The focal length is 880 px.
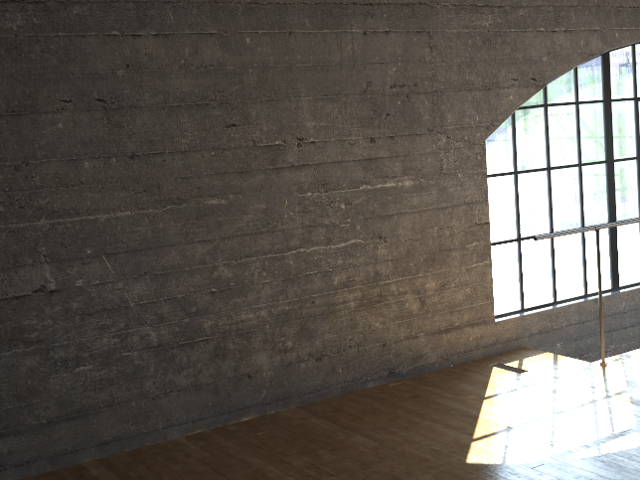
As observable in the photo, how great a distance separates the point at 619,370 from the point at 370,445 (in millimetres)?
1833

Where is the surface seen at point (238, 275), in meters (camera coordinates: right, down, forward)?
(-0.44, 0.19, 4.67)

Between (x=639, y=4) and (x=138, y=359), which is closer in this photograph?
(x=138, y=359)

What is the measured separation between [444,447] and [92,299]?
1817mm

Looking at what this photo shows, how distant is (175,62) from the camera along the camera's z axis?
4.37 meters

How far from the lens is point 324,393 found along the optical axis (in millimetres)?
5056

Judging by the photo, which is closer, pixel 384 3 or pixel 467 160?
pixel 384 3

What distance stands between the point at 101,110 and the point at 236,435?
1.78m

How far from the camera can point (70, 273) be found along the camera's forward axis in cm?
414

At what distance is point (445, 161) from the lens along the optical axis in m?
5.45

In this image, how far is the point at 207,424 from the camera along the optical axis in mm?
4636

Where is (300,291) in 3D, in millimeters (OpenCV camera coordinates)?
(-111, 285, 4909)

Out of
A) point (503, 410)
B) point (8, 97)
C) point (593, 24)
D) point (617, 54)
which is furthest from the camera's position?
point (617, 54)

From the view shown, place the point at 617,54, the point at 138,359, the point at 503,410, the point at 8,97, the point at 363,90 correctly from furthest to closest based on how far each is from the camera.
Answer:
the point at 617,54 > the point at 363,90 > the point at 503,410 > the point at 138,359 > the point at 8,97

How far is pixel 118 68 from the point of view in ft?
13.8

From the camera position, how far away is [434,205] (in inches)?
214

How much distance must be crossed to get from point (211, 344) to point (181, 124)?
1.16 metres

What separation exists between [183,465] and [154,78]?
6.19ft

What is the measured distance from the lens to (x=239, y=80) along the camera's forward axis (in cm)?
459

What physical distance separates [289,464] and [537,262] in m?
18.5

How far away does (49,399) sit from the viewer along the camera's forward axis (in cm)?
414

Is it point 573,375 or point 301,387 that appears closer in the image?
point 301,387

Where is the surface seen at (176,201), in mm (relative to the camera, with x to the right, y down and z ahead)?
(-734, -198, 4435)
